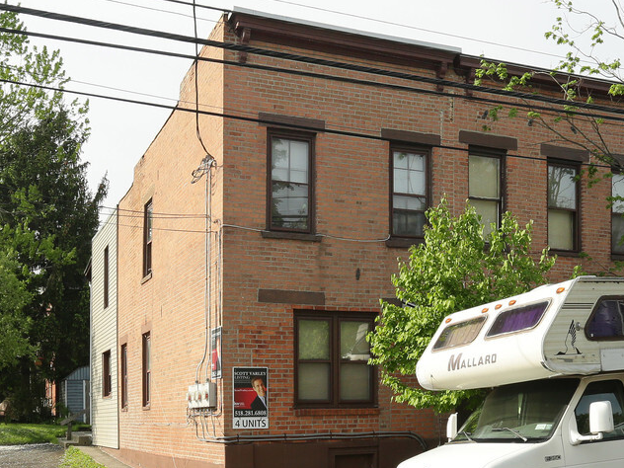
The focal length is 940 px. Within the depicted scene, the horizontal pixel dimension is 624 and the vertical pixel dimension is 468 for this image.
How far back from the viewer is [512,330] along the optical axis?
1009 cm

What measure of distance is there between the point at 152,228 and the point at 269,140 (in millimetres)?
6627

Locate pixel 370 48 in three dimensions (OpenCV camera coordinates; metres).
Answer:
(0.99, -3.11, 15.87)

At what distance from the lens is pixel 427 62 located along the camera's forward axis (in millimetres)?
16403

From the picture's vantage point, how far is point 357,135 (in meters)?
14.2

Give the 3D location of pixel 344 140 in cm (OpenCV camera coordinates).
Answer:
(54, -155, 1568)

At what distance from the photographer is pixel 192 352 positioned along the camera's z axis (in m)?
16.5

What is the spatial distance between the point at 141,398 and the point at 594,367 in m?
13.9

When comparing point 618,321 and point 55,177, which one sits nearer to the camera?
point 618,321

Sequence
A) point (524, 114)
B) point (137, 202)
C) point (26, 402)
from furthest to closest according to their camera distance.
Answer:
1. point (26, 402)
2. point (137, 202)
3. point (524, 114)

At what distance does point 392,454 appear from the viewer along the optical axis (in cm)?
1525

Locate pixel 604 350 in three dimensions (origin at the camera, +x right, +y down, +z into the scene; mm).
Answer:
(3070, 1216, 9788)

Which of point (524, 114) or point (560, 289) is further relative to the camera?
point (524, 114)

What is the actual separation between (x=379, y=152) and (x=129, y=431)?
36.4ft

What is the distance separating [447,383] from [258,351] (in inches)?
170

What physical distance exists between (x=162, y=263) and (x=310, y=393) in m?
5.67

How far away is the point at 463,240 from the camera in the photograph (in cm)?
1295

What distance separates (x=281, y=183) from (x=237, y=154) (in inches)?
35.1

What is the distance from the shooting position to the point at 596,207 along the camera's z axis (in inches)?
706

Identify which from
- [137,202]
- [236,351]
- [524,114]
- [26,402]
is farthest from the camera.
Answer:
[26,402]

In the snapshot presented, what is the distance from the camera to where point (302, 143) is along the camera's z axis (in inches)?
613

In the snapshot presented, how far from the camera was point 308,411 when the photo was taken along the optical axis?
1484 cm

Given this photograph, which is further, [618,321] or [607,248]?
[607,248]
